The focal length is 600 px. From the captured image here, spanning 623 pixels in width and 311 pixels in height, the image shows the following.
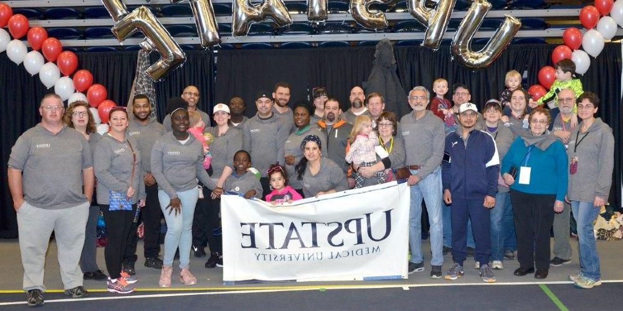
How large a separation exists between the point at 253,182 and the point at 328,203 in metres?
0.86

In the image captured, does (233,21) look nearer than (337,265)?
No

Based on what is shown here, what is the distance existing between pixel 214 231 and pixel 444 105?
292 cm

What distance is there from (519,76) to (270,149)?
2925mm

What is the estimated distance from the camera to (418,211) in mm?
5754

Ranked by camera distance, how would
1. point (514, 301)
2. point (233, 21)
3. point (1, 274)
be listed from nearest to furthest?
1. point (514, 301)
2. point (1, 274)
3. point (233, 21)

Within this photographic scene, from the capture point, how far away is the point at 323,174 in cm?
562

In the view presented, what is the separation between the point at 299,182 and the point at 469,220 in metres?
2.18

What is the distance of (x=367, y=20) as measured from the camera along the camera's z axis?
24.3 feet

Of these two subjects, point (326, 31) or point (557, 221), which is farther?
point (326, 31)

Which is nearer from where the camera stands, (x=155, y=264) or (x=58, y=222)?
(x=58, y=222)

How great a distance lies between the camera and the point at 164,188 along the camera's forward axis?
5355mm

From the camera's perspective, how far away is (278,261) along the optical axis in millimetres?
5480

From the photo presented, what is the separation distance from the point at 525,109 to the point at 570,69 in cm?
80

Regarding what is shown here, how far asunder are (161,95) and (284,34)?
1878mm

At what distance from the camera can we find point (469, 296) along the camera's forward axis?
5.02 meters

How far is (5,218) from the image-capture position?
27.6ft

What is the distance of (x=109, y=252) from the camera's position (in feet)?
17.5

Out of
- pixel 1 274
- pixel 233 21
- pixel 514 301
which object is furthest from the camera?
pixel 233 21

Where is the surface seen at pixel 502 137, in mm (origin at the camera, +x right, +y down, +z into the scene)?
(1962, -182, 6180)

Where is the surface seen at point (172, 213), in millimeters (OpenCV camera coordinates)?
(-1255, 519, 5422)

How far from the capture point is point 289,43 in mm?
8172

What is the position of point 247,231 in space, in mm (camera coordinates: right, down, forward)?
(-588, 690, 5484)
